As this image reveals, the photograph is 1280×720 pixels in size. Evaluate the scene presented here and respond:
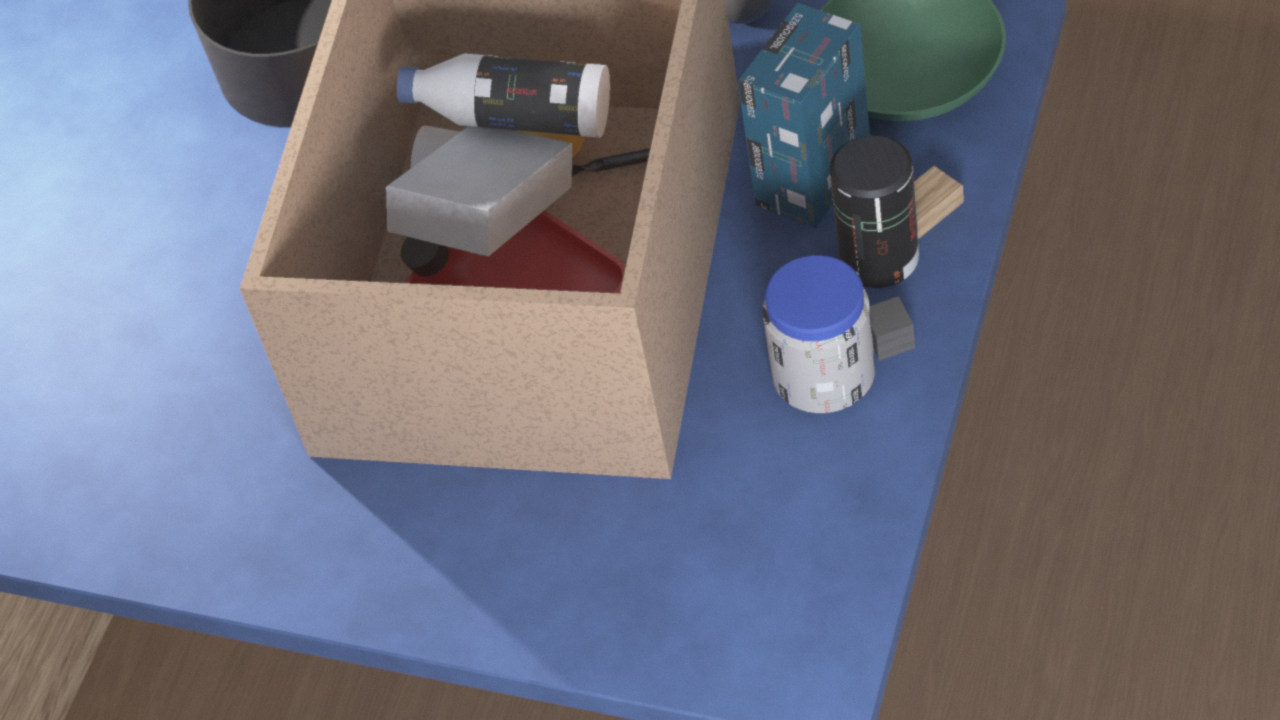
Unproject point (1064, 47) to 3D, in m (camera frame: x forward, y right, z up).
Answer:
(3.267, 0.549, 0.404)

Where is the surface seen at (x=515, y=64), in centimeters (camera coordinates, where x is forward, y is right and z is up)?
(206.5, -10.2, 24.1)

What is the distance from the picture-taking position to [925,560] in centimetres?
283.0

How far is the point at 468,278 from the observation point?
6.911 ft

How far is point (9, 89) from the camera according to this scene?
92.83 inches

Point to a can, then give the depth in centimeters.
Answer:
(875, 209), 199.9 centimeters

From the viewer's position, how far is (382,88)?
215.7 centimetres

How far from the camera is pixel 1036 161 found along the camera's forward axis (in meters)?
3.158

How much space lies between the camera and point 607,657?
1.906 metres

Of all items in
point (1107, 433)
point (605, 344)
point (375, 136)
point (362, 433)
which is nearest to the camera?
point (605, 344)

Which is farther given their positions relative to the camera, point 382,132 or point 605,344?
point 382,132

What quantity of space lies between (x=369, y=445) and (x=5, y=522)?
30.7 centimetres

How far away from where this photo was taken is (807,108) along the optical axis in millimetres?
2021

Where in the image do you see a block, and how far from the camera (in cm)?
[891,328], 201.7 cm

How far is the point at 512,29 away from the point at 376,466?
0.409m

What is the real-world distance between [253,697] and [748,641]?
42.67 inches

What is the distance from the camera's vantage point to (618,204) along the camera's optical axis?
216.9 cm

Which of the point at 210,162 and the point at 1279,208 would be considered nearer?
the point at 210,162

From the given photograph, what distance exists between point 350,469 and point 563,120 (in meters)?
0.332
